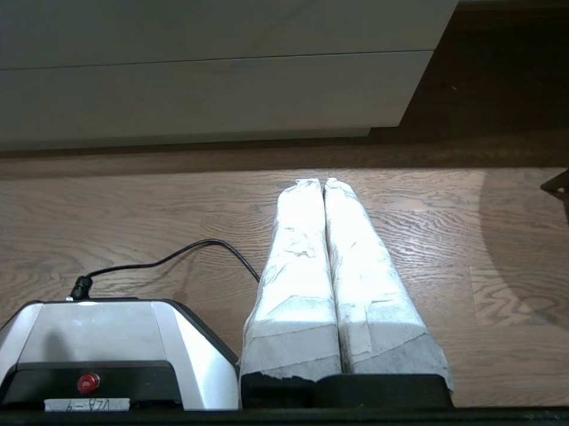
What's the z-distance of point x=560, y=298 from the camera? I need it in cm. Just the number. 82.6
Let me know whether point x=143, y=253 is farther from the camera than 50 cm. yes
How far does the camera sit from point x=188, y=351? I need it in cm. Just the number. 59.5
